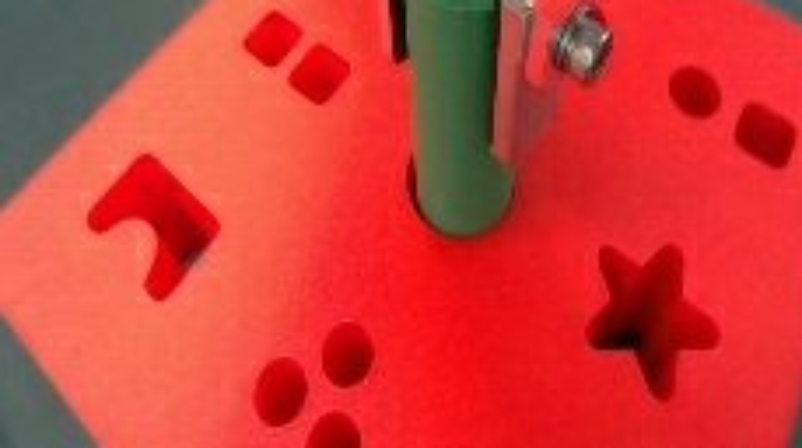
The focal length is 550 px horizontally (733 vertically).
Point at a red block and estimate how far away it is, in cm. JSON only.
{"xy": [327, 404], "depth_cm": 15.1}
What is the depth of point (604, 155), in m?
0.182
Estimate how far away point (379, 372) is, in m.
0.154
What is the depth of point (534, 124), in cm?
12.9
